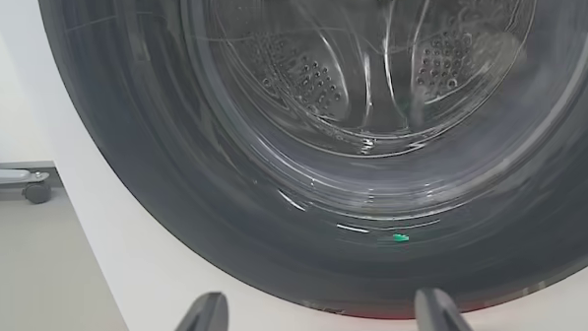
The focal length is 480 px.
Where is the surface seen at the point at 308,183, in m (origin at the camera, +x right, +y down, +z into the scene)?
(0.014, 0.017, 0.436)

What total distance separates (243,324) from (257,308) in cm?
2.9

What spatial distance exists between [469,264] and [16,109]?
96.6 cm

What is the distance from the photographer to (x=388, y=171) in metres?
0.44

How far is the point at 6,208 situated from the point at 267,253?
2.548 feet

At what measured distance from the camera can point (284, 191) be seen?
0.43 metres

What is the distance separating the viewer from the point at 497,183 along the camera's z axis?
15.90 inches

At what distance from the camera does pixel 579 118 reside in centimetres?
37.2

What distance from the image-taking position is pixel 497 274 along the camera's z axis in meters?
0.40

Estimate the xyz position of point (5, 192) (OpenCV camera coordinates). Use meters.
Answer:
(-0.610, 0.058, 1.043)

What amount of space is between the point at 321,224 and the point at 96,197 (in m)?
0.22

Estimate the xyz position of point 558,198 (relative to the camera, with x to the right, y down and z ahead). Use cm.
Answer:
(21.4, 2.6, 37.7)

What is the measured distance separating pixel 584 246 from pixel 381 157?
187 mm

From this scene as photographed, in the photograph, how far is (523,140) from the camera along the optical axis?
15.72 inches

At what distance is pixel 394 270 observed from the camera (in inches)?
16.21

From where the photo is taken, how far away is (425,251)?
15.97 inches

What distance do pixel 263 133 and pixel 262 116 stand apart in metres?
0.01

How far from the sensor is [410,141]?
442 millimetres
